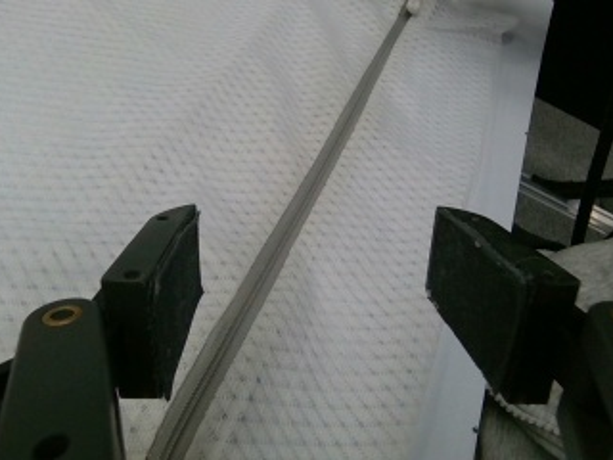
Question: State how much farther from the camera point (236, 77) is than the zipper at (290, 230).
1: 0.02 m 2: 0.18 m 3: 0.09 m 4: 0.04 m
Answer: 4

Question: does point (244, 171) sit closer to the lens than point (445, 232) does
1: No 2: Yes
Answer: 1

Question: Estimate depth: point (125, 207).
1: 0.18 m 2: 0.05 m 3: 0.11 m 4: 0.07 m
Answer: 1

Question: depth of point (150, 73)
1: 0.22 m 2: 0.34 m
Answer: 1

